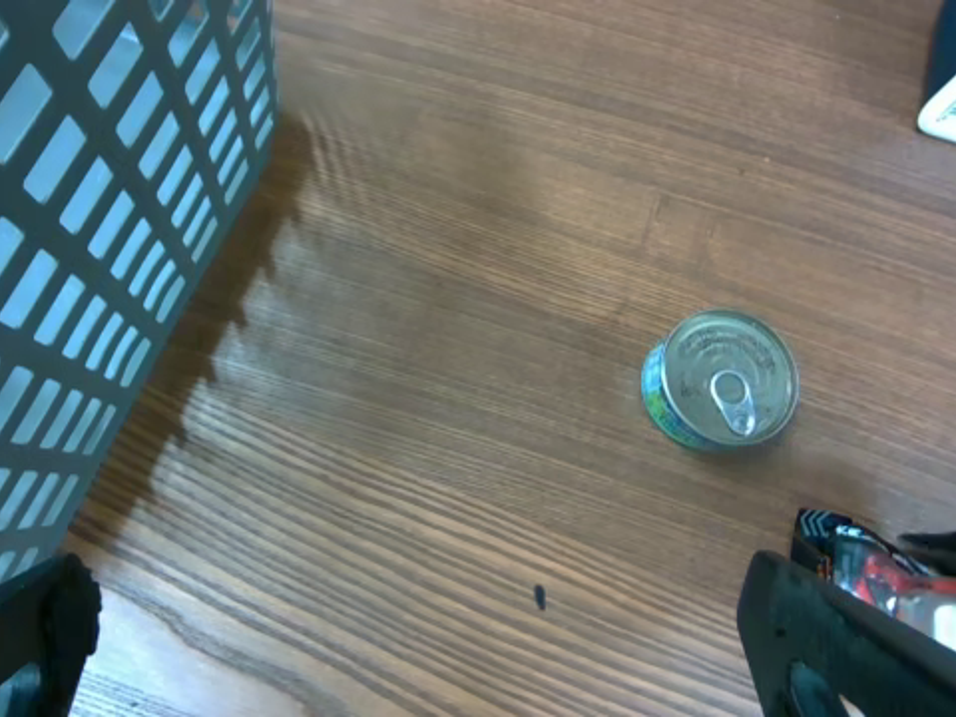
**Question:** Please tell me the depth of the can as seen from the camera.
(A) 8 inches
(B) 14 inches
**Answer:** B

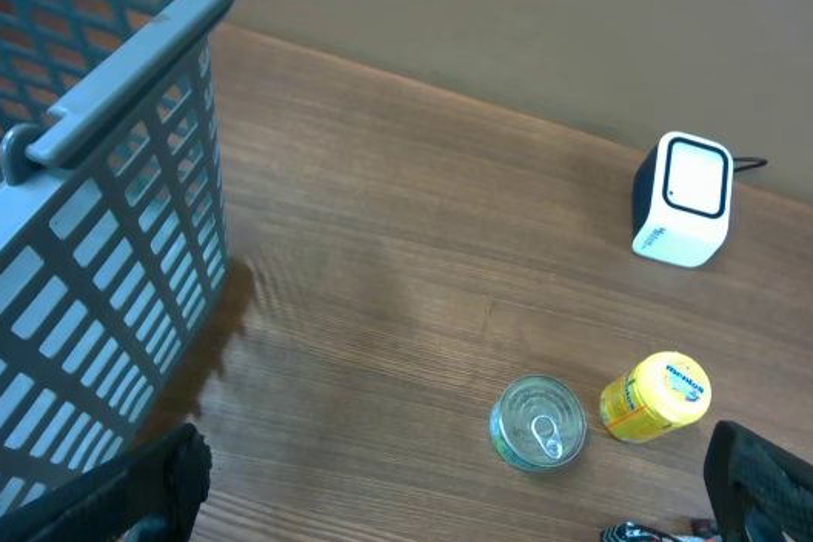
**Question:** Please tell me the depth of the grey basket as seen from the camera.
(A) 9 inches
(B) 13 inches
**Answer:** A

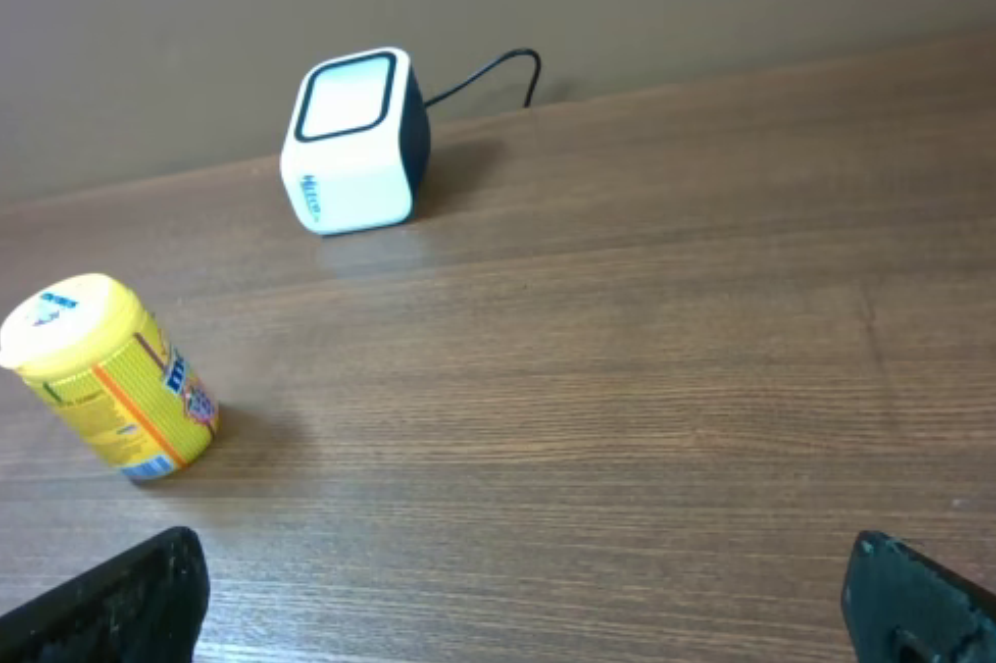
**Question:** Please tell me the depth of the yellow canister as seen from the camera.
(A) 49 inches
(B) 106 inches
(C) 23 inches
(D) 11 inches
**Answer:** D

